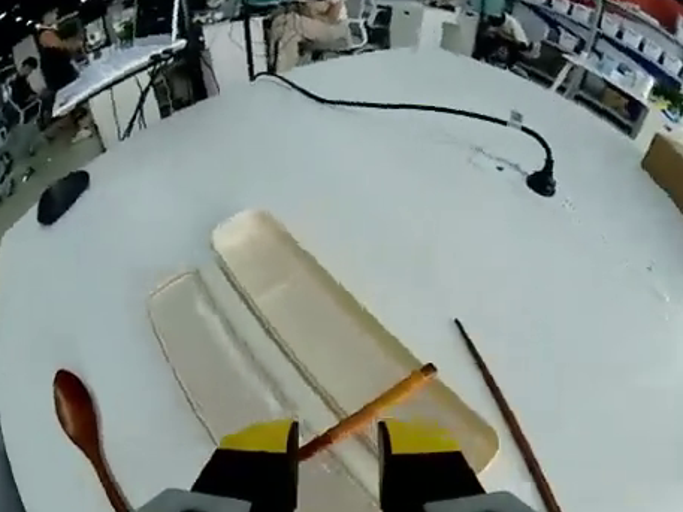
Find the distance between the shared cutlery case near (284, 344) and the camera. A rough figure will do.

0.19 meters

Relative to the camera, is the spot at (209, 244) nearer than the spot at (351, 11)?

Yes

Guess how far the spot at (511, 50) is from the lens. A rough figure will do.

3.15 meters

